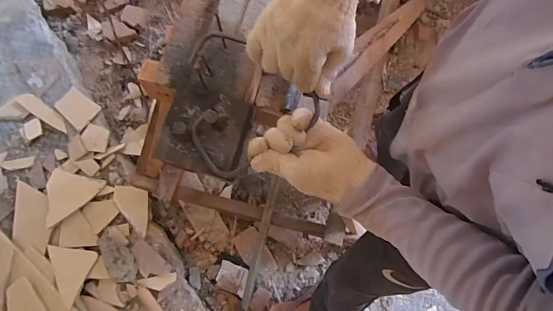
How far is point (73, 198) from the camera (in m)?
1.12
